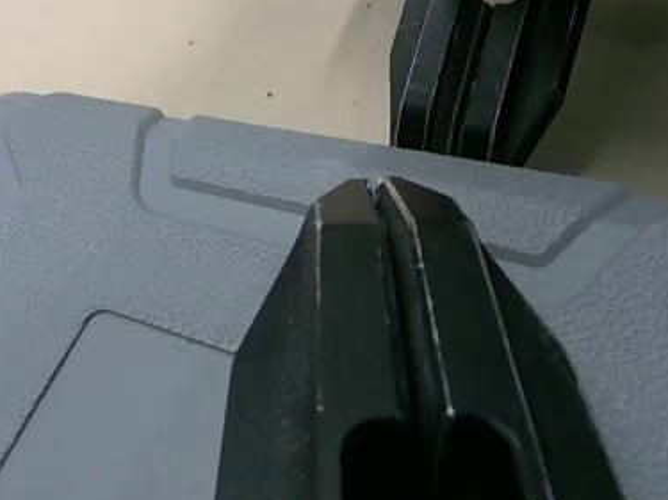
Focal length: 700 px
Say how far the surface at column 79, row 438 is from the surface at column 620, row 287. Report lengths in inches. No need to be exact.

3

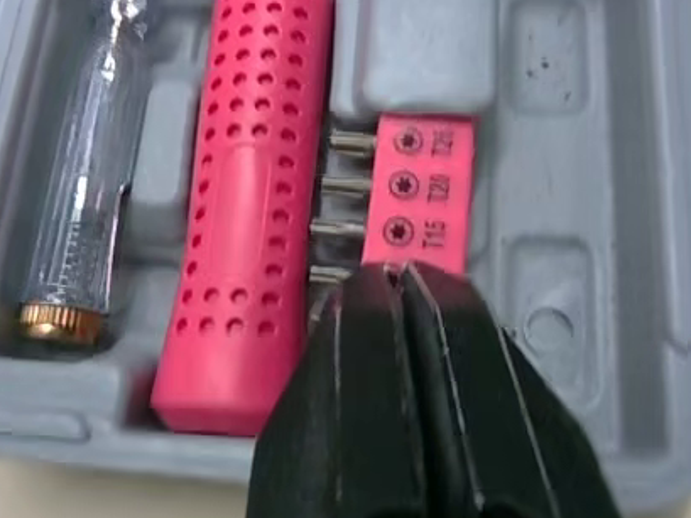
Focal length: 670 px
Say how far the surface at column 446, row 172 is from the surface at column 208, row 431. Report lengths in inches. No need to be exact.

2

